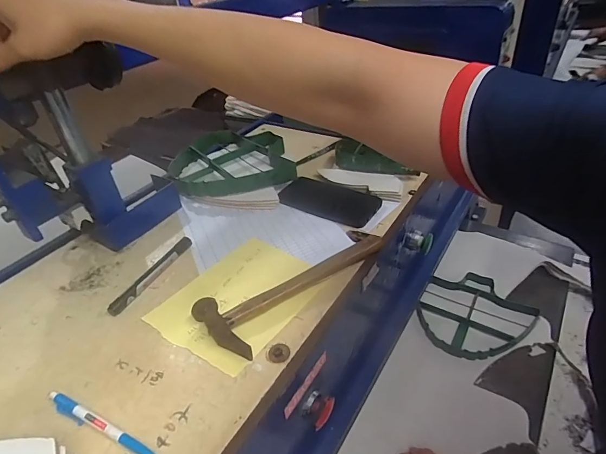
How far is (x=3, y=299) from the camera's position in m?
0.504

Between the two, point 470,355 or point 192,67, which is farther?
point 470,355

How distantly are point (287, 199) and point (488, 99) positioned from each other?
39.6 centimetres

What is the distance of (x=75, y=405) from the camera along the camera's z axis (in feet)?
1.240

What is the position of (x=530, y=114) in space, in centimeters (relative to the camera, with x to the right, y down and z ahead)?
(15.8, -7.8, 27.2)

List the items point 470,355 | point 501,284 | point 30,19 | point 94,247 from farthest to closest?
point 501,284
point 470,355
point 94,247
point 30,19

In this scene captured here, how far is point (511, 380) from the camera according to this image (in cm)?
69.6

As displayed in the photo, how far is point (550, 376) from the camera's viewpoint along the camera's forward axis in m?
0.704

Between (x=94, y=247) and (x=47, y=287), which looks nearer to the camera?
(x=47, y=287)

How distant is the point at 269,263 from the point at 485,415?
0.452 m

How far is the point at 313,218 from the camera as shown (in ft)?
1.994

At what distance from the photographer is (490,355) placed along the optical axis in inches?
28.39

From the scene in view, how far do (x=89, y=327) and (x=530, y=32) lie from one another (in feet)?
5.109

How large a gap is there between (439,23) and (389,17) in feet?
0.371

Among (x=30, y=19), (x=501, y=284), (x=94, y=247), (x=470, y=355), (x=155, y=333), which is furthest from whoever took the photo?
(x=501, y=284)

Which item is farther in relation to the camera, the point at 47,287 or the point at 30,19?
the point at 47,287

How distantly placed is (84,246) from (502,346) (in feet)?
2.443

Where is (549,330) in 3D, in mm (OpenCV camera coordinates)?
(479, 202, 761)

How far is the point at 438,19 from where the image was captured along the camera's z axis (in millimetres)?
883

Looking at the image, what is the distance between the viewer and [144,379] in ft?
1.320

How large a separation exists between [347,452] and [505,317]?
41.7cm

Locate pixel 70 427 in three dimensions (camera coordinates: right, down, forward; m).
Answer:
(-0.217, 0.187, 0.366)

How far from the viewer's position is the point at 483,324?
0.777 metres
